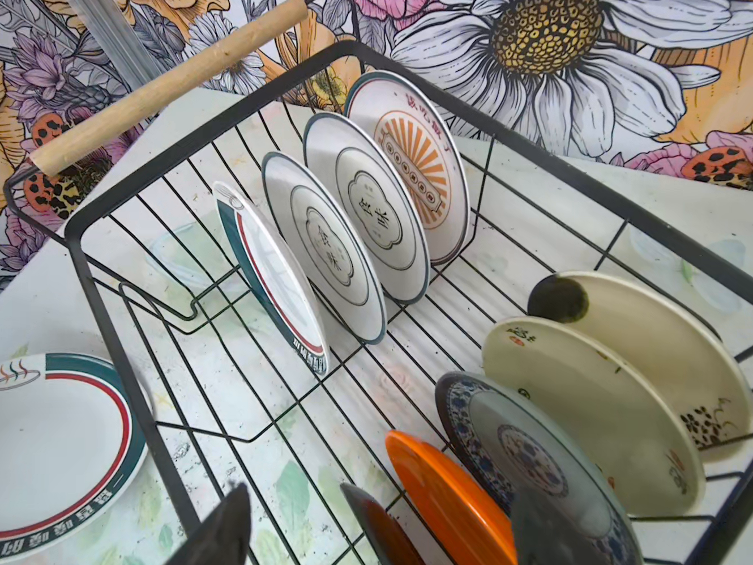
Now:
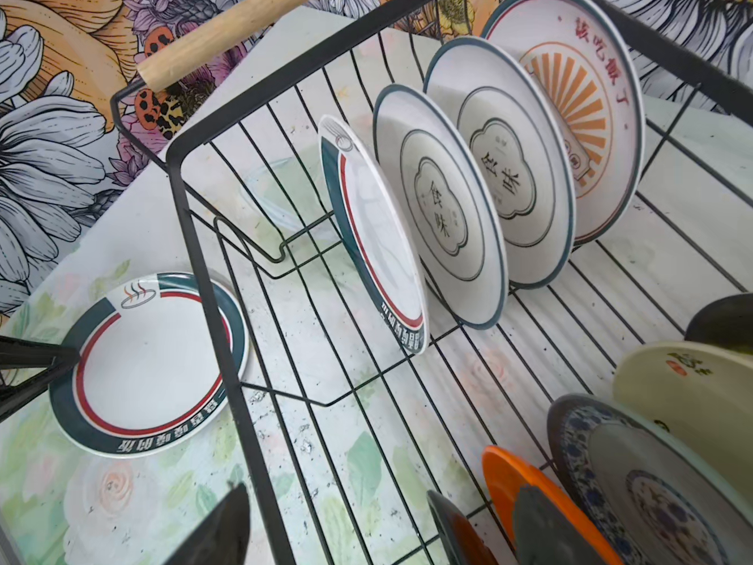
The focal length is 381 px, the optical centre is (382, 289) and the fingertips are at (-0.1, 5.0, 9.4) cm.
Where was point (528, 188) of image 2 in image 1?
[395, 222]
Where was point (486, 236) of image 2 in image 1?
[363, 264]
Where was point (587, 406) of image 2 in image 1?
[457, 383]
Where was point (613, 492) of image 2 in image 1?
[496, 453]
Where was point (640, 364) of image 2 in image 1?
[494, 344]
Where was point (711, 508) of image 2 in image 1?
[543, 437]
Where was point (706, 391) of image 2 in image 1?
[540, 355]
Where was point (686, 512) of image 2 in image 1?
[533, 446]
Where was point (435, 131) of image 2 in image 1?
[310, 185]
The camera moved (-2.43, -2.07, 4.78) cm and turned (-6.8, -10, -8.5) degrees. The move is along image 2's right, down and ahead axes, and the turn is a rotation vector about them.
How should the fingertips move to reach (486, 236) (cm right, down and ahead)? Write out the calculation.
In image 1: (363, 264)
Lens distortion: small
Corrected for the turn = (363, 264) rotated by (6.8, 10, 8.5) degrees = (437, 220)
Parallax in x = 437 - 486 = -49 px
Pixels from centre = 437 - 382 = 55 px
Depth = (focal length * move right - pixels from centre * move ahead) / parallax = (381 * (-2.43) - 55 * 4.78) / (-49) = (-925.83 - 262.9) / (-49) = -1188.73 / (-49) = 24.3 cm
Right of the camera ~ 6.6 cm
Down from the camera ~ -3.2 cm
From the fingertips = (right, down, depth) - fingertips = (6.6, -3.2, 24.3) - (-0.1, 5.0, 9.4) = (6.7, -8.2, 14.9) cm
Is that point where the fingertips would close? no
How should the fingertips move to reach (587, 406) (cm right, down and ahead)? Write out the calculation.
In image 1: (457, 383)
Lens distortion: small
Corrected for the turn = (457, 383) rotated by (6.8, 10, 8.5) degrees = (514, 355)
Parallax in x = 514 - 587 = -73 px
Pixels from centre = 514 - 382 = 132 px
Depth = (focal length * move right - pixels from centre * move ahead) / parallax = (381 * (-2.43) - 132 * 4.78) / (-73) = (-925.83 - 630.96) / (-73) = -1556.79 / (-73) = 21.3 cm
Right of the camera ~ 11.4 cm
Down from the camera ~ 6.1 cm
From the fingertips = (right, down, depth) - fingertips = (11.4, 6.1, 21.3) - (-0.1, 5.0, 9.4) = (11.5, 1.1, 11.9) cm
Is that point where the fingertips would close? no
